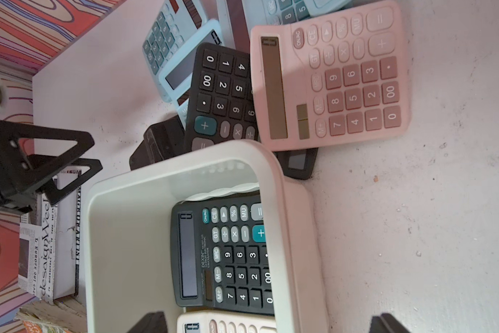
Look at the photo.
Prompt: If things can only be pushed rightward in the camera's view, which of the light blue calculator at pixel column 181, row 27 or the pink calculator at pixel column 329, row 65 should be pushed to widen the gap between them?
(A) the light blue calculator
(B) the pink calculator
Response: (B) the pink calculator

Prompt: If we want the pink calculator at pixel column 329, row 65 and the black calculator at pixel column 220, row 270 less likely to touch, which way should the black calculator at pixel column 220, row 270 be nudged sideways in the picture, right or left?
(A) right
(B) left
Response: (B) left

